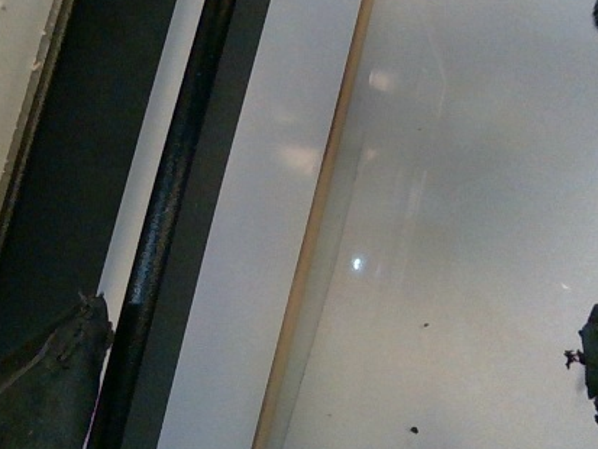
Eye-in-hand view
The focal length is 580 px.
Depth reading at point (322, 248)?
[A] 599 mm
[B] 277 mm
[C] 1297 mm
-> B
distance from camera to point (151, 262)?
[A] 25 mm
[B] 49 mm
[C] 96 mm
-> C
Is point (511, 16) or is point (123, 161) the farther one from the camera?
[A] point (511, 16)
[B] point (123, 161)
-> A
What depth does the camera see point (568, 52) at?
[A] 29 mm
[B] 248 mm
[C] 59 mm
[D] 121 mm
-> B
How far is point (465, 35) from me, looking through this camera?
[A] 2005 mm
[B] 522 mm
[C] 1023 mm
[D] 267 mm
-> D
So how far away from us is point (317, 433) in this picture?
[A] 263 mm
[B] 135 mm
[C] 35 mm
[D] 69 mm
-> A
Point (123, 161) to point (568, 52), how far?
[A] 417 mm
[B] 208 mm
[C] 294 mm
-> B
